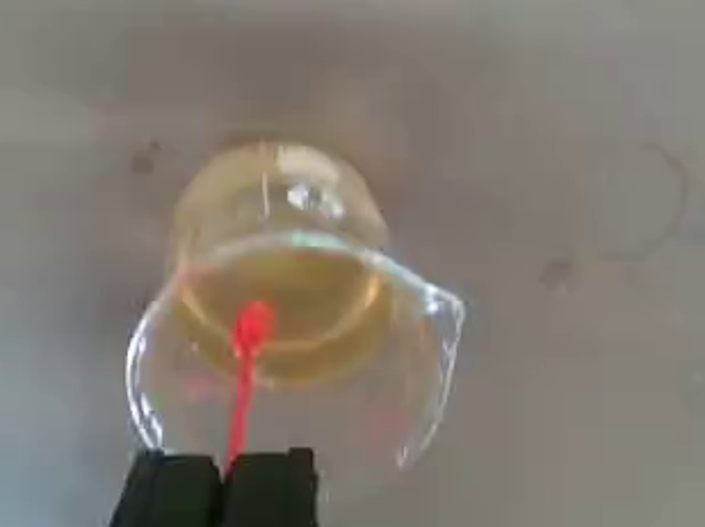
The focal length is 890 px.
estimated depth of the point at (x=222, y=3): 27 centimetres
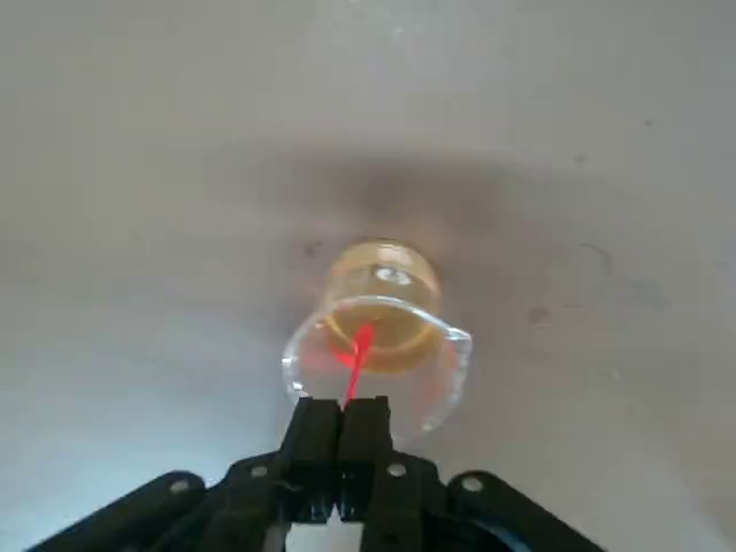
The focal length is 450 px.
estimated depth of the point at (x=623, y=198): 25 centimetres
